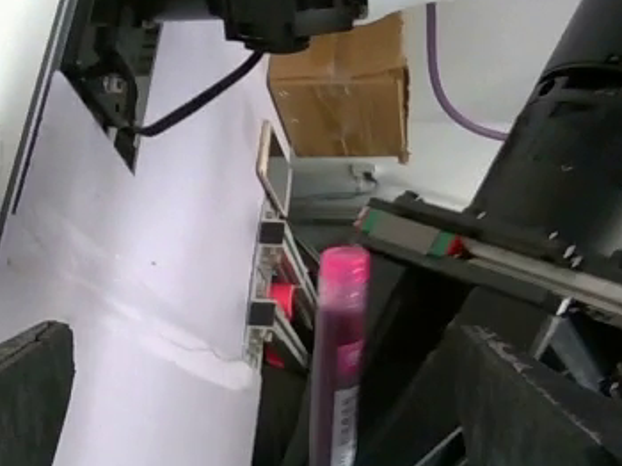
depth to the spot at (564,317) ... 0.154 meters
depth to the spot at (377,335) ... 0.171 meters
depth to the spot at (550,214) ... 0.184 meters
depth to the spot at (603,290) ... 0.152 meters
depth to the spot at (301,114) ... 0.912 meters
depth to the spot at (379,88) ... 0.833 meters
